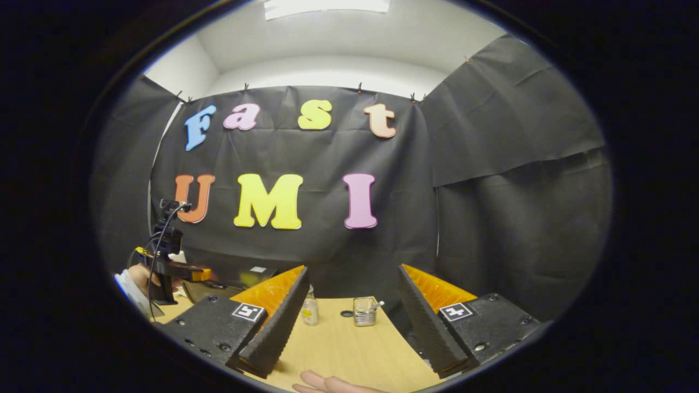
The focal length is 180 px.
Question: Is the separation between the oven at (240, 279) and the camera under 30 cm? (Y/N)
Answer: N

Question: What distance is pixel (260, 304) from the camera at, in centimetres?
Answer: 7.5 cm

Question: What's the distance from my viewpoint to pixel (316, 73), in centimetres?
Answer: 110.3 cm

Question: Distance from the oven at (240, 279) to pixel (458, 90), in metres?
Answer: 1.409 m

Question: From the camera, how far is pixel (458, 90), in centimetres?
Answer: 66.4 cm

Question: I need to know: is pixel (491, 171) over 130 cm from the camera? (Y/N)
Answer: N

